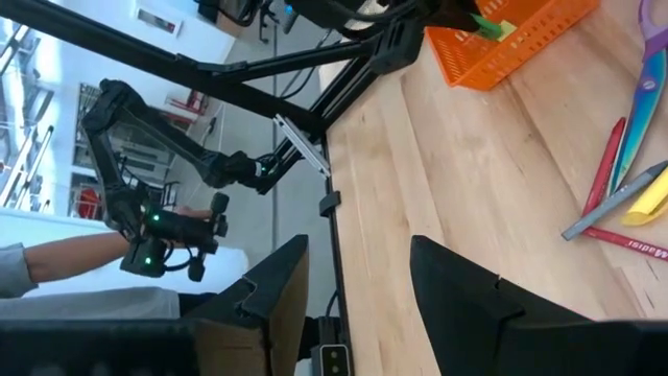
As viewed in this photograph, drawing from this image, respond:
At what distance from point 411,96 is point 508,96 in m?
0.158

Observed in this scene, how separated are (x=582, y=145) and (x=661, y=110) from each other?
54mm

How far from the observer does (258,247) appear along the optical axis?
2794 mm

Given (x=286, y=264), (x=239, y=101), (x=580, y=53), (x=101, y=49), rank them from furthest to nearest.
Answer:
(x=239, y=101) > (x=101, y=49) > (x=580, y=53) > (x=286, y=264)

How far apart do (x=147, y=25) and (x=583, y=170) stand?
16.902 ft

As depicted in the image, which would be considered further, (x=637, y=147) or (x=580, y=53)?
(x=580, y=53)

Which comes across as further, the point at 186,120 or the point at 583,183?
the point at 186,120

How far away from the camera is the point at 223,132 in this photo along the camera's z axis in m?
4.553

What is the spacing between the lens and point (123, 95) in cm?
65.9

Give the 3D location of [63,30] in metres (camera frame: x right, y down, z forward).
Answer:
(-0.357, -0.214, 0.447)

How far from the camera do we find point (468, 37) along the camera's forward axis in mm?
414

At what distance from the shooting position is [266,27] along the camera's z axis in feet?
11.889

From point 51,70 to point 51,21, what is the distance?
4922mm

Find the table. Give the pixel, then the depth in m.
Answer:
[459, 178], 0.397 m

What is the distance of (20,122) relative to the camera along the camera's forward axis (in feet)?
13.841

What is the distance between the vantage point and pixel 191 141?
732 millimetres

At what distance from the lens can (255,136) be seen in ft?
11.363

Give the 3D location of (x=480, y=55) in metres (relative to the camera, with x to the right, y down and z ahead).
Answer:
(0.180, -0.161, 0.401)
